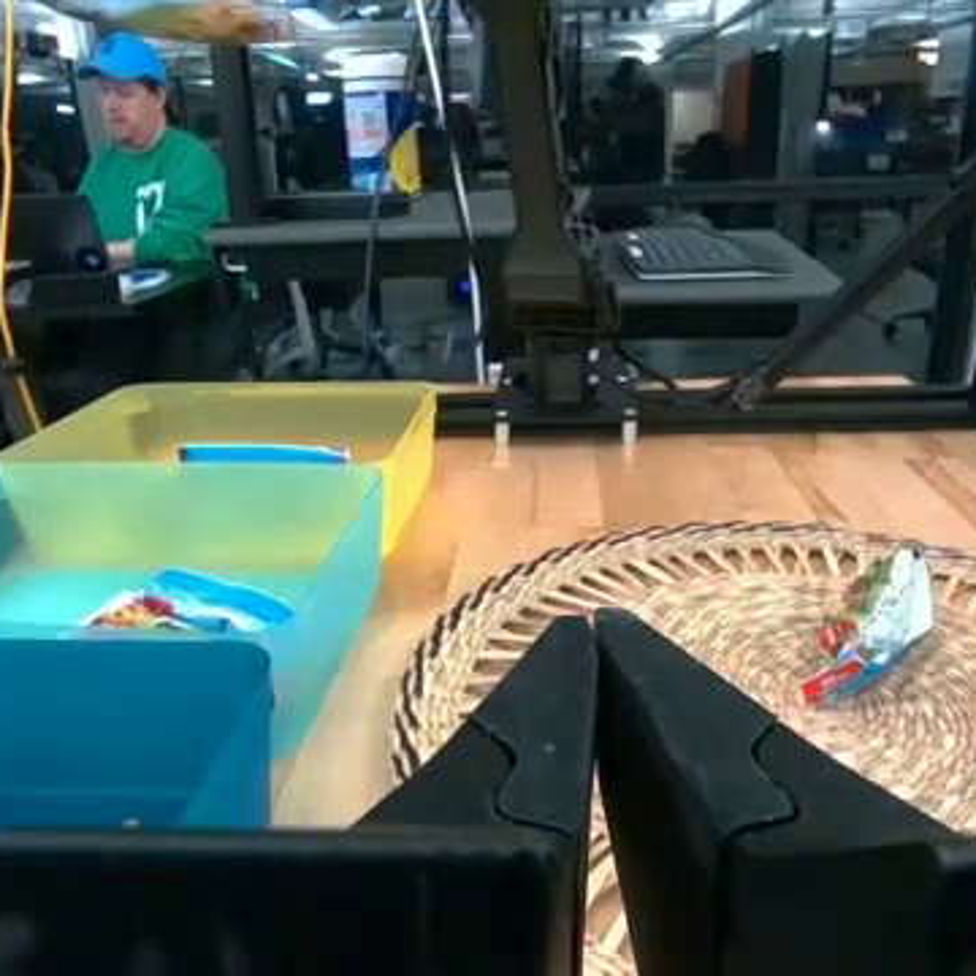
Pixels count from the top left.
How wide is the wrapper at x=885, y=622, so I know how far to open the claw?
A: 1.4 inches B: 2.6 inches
A

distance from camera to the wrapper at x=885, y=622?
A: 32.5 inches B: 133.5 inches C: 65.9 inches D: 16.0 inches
D

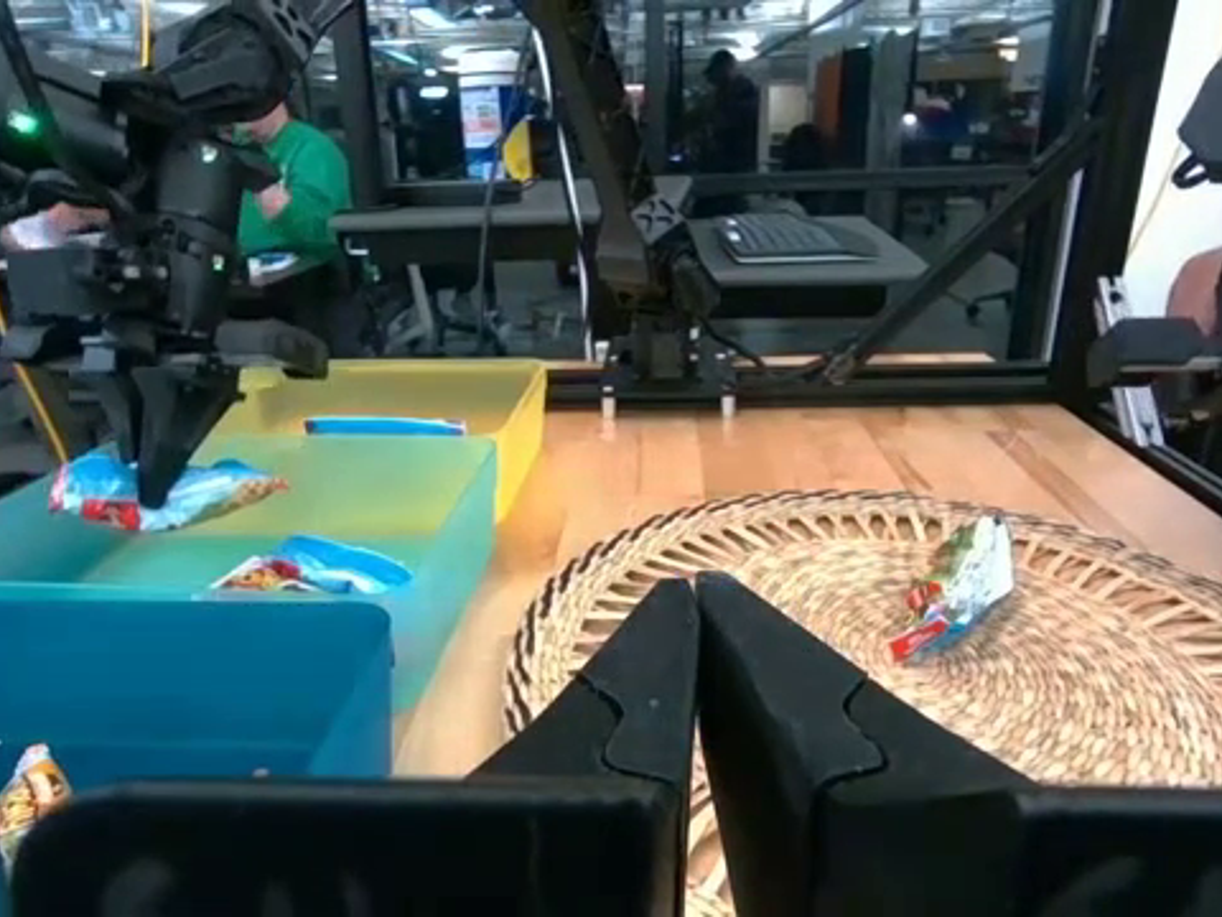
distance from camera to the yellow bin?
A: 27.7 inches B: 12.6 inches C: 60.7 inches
A

